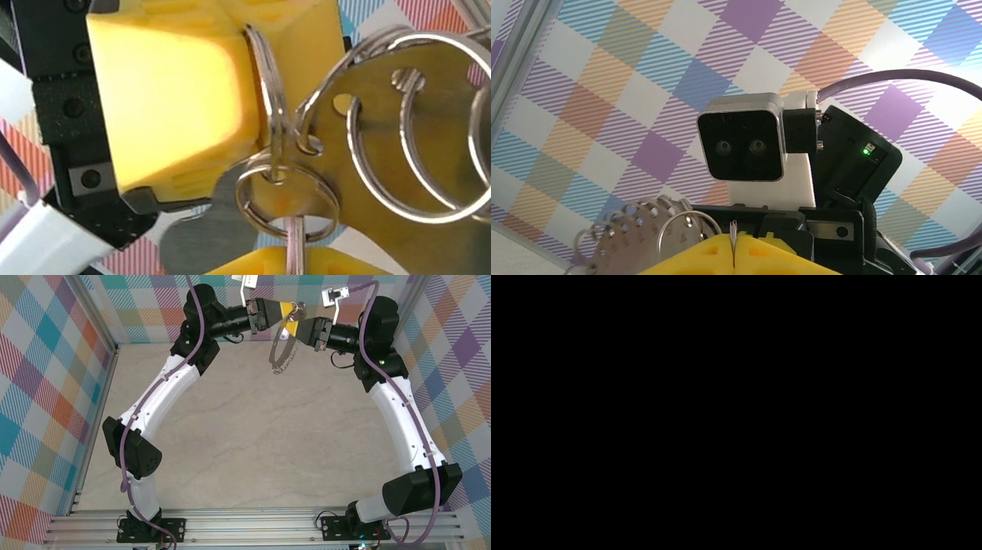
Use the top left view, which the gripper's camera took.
Looking at this wrist-camera photo, should the end effector go up or down to be pointed right at the thin silvery key at pixel (294, 244)? Up.
